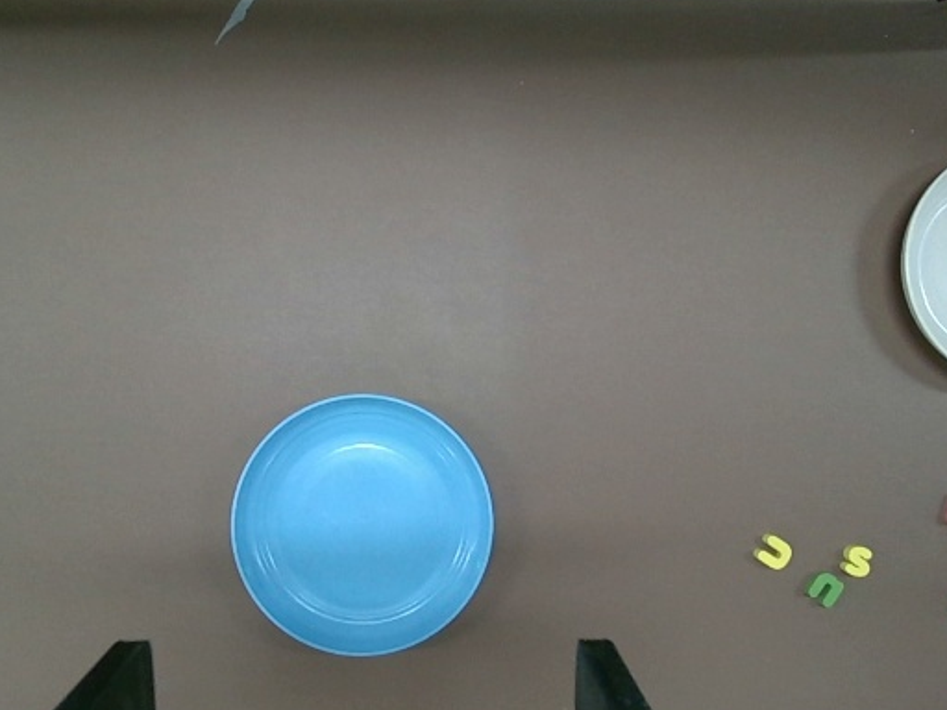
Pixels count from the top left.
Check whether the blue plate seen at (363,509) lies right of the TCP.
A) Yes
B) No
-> B) No
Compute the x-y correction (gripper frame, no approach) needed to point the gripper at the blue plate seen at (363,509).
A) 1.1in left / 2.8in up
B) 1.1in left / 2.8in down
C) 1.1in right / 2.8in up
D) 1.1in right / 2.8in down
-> B) 1.1in left / 2.8in down
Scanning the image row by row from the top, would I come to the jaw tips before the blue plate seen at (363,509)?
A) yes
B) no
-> B) no
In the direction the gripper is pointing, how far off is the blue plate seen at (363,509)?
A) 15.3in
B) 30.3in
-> A) 15.3in
